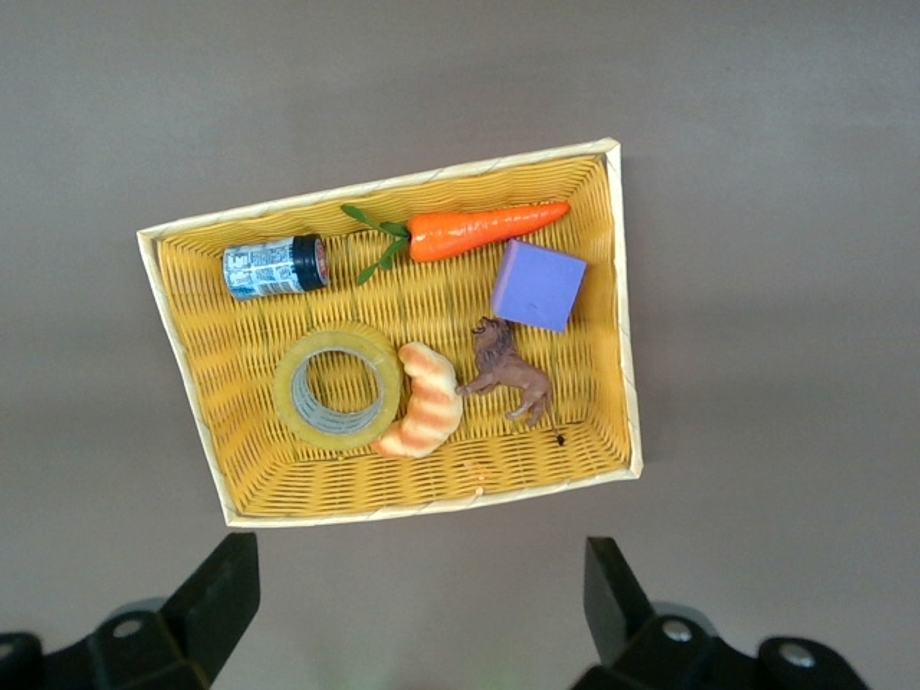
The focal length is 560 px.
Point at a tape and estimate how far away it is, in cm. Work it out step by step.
Position in the image: (334, 430)
Opposite edges: (273, 386), (400, 386)
Size in pixels = 400 - 273 = 127 px
Physical size ≈ 11.1 cm
Distance = focal length * physical size / size in pixels = 560 * 11.1 / 127 = 48.9 cm
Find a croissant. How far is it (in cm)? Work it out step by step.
Position in the image: (436, 406)
Opposite edges: (408, 456), (438, 354)
Size in pixels = sqrt((438 - 408)^2 + (456 - 354)^2) = 106 px
Physical size ≈ 10.1 cm
Distance = focal length * physical size / size in pixels = 560 * 10.1 / 106 = 53.4 cm
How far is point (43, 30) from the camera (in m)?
0.466
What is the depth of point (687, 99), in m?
0.478
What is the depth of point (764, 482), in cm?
56.6
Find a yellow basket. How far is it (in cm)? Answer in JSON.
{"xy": [276, 480], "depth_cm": 55.3}
